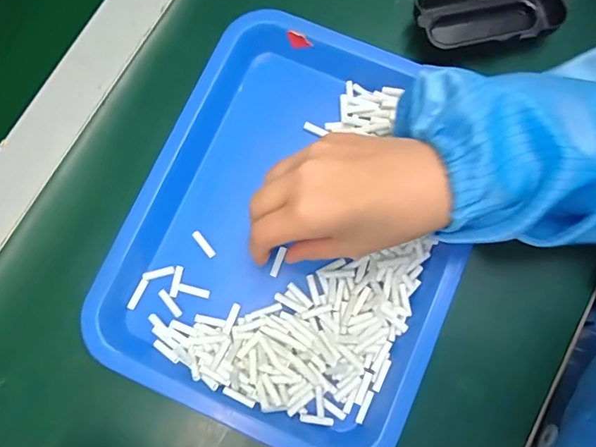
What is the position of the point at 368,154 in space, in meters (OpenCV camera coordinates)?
(0.039, -0.038, 0.253)

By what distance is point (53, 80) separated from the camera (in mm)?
354

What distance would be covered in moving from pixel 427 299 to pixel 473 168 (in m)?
0.12

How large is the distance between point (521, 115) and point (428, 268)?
126mm

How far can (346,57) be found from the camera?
0.35m

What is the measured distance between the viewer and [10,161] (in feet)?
1.15

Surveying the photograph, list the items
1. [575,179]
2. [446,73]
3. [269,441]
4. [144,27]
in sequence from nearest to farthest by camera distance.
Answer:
[575,179]
[446,73]
[269,441]
[144,27]

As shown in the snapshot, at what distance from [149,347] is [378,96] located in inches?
9.85

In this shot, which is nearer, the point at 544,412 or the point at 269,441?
the point at 269,441

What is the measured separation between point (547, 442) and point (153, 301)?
11.41 inches

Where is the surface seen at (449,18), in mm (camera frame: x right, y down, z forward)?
(124, -166, 377)

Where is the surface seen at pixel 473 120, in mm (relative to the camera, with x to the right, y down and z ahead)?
(88, -52, 232)

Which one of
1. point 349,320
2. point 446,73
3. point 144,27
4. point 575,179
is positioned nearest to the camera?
point 575,179

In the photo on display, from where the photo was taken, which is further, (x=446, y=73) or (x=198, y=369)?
(x=198, y=369)

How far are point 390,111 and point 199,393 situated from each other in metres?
0.24

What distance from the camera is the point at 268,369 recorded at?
0.30 metres

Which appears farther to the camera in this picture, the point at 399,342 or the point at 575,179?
the point at 399,342

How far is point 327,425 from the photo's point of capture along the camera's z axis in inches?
12.08

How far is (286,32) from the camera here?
1.141 ft

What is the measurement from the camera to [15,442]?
315 millimetres

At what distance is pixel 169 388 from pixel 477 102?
249 mm

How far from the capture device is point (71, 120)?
1.198ft

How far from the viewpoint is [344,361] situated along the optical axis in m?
0.31
